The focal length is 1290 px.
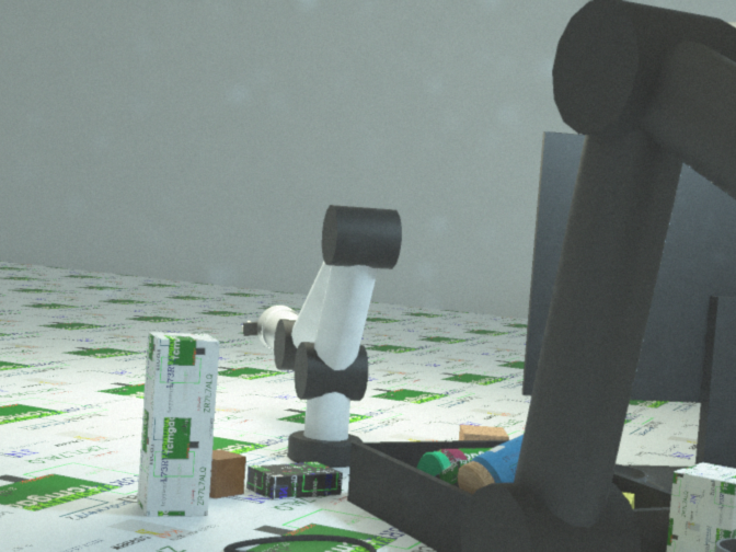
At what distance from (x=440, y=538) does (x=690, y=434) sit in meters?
1.08

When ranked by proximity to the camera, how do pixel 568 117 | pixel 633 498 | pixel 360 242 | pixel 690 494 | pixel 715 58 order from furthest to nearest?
1. pixel 360 242
2. pixel 633 498
3. pixel 690 494
4. pixel 568 117
5. pixel 715 58

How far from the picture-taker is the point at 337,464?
1.82 metres

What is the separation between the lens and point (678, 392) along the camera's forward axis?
1875mm

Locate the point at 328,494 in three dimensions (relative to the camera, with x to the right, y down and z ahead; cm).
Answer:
(-5.1, 27.9, 164.4)

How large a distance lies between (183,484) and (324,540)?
183mm

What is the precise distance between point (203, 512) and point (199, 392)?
0.14m

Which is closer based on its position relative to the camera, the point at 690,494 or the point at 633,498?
the point at 690,494

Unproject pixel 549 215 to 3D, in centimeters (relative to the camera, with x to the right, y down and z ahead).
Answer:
(25.5, -8.6, 181.2)

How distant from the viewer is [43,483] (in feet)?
5.25

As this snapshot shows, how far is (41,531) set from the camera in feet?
4.52

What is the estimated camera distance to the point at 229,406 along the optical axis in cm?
228.3

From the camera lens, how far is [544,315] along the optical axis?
1821 mm

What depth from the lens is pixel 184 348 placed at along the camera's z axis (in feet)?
4.83

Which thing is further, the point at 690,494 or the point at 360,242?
the point at 360,242

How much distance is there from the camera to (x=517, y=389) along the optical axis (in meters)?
2.80

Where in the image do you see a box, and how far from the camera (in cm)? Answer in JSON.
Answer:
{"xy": [177, 424], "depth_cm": 147.8}

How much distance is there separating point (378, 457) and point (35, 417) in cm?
72.5
